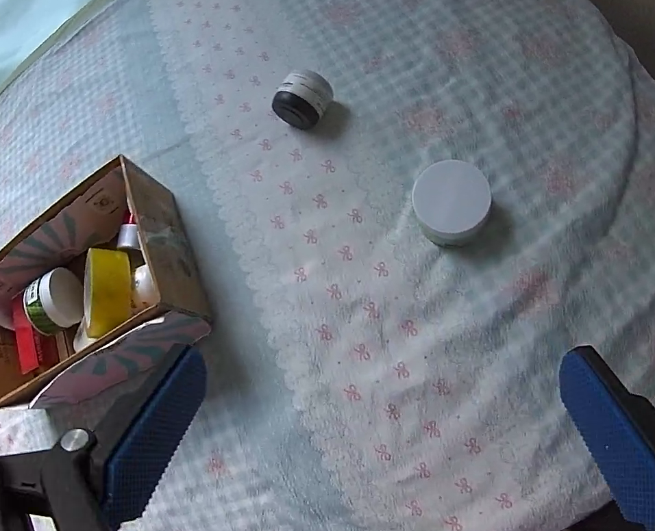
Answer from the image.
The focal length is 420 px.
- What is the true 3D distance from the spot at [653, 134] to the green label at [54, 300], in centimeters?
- 68.6 cm
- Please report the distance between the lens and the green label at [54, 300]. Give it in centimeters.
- 40.8 cm
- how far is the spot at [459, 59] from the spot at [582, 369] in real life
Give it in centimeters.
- 40.9 cm
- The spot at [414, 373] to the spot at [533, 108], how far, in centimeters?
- 28.9 cm
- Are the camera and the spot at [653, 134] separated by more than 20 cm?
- yes
